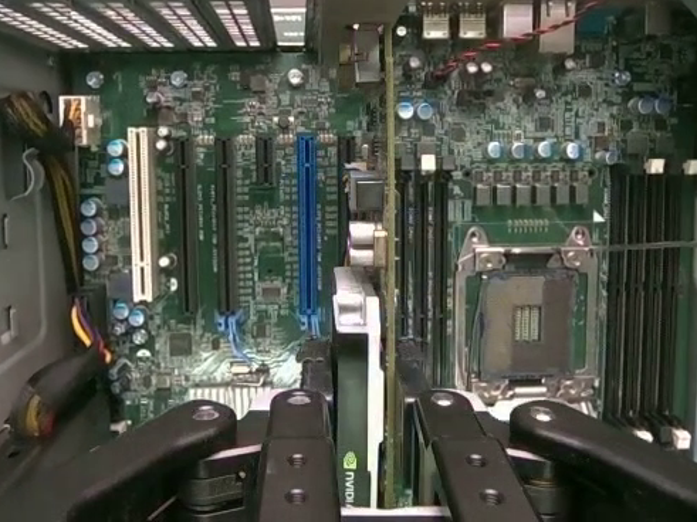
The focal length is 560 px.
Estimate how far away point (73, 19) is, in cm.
20.9
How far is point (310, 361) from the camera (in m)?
0.139
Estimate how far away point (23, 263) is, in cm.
24.1
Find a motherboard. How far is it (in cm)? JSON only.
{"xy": [232, 168], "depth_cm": 27.8}
